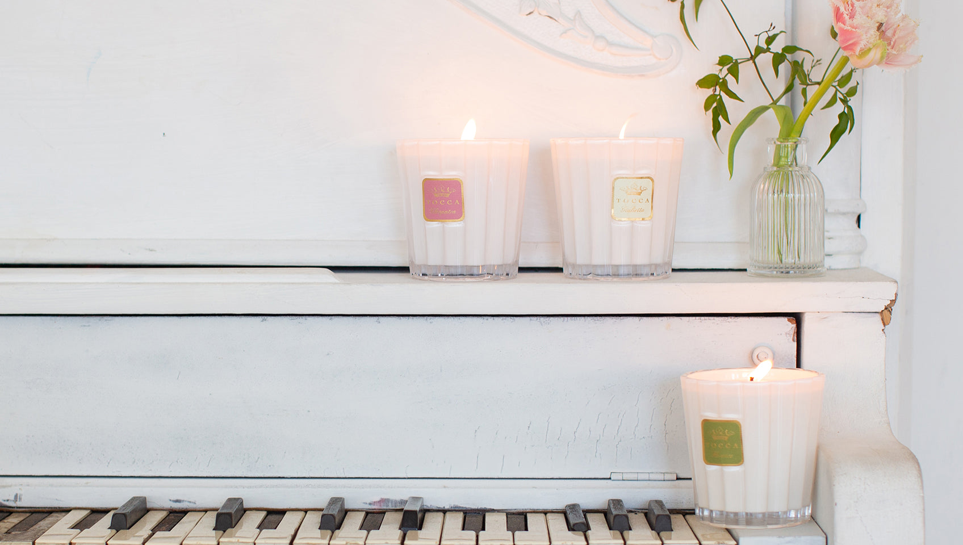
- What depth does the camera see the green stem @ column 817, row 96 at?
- Approximately 69.9 cm.
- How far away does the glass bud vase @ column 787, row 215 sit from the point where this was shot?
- I'd say 71.1 cm.
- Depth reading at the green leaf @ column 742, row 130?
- Estimated at 70.7 cm.
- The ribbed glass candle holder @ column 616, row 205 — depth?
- Close to 68.8 cm.
